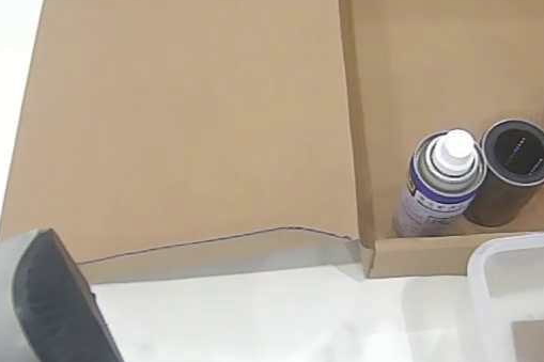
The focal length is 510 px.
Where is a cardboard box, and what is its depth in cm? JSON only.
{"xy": [235, 91], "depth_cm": 37.6}
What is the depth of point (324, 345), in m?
0.36
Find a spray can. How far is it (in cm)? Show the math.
Location: (449, 161)
Edge pixels: (408, 176), (475, 195)
Apparent size = sqrt((475 - 408)^2 + (195 - 176)^2) = 70 px
Physical size: about 4.0 cm
Depth = focal length * physical size / apparent size = 510 * 4.0 / 70 = 29.1 cm
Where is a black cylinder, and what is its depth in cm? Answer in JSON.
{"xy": [521, 157], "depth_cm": 34.0}
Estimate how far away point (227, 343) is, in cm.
35.7
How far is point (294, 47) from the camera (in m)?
0.38
